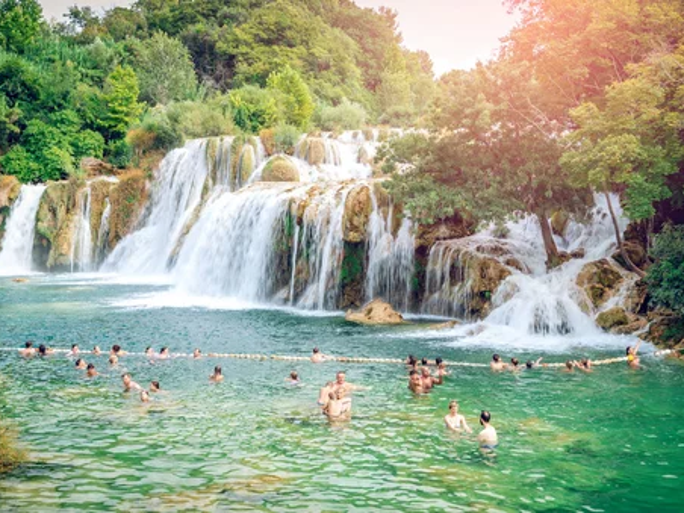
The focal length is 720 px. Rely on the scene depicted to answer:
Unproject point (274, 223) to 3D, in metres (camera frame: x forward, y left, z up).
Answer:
(34.75, 3.22, 1.60)

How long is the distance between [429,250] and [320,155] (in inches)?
732

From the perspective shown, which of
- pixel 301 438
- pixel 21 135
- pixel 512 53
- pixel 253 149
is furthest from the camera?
pixel 21 135

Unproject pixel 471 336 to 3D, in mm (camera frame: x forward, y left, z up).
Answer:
(24554, -4449, -2757)

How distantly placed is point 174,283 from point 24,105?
2978 centimetres

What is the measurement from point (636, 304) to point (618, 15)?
9.59 metres

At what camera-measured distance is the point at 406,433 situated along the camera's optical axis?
14.2 metres

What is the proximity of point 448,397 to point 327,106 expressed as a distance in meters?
49.3

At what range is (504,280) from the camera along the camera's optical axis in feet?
88.0

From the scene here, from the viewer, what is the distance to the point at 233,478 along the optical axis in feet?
38.1

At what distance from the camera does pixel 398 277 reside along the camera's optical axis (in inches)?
1225

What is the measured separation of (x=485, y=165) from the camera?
1108 inches

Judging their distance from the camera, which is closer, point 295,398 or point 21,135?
point 295,398

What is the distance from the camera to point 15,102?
5960 cm

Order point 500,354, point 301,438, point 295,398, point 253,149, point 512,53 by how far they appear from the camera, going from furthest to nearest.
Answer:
point 253,149
point 512,53
point 500,354
point 295,398
point 301,438

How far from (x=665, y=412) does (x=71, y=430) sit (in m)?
12.4

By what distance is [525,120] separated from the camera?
2720 centimetres

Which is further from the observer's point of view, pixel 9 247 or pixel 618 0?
pixel 9 247

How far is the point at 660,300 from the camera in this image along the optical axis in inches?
832

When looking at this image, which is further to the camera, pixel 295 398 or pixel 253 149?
pixel 253 149

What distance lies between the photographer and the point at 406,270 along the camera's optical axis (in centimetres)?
3100

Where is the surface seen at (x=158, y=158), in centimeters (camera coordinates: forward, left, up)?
(5331, 1341, 719)

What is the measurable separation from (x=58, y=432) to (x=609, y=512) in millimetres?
10162
